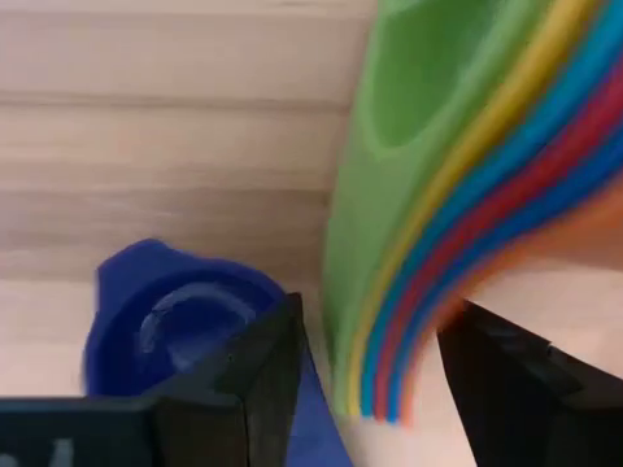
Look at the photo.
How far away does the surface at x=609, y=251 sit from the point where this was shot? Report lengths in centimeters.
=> 12.5 centimeters.
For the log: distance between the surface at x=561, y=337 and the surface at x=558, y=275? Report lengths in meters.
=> 0.021 meters.
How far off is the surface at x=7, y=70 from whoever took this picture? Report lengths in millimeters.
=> 118 millimeters.
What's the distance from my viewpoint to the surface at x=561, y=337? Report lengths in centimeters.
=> 13.1 centimeters.
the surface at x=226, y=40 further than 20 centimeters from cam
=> Nope.
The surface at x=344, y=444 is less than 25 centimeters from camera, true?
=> Yep.
